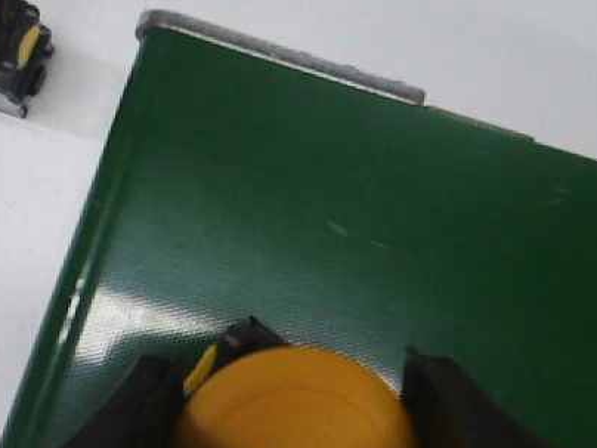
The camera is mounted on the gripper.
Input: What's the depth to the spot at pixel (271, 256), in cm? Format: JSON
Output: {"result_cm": 18.9}
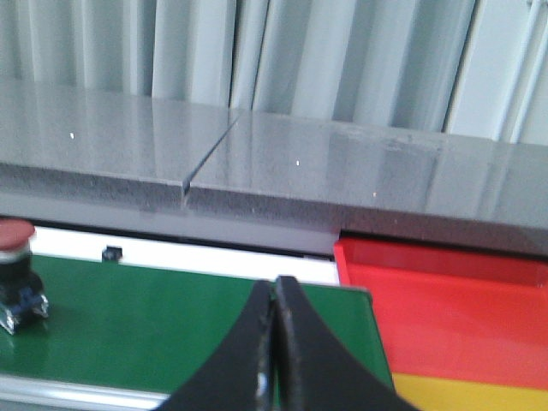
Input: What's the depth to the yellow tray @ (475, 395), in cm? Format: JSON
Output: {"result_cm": 35.9}
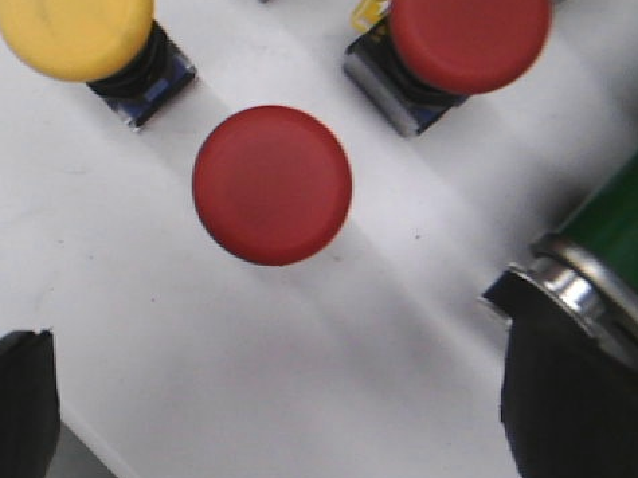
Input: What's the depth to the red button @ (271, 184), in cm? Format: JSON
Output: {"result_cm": 15.7}
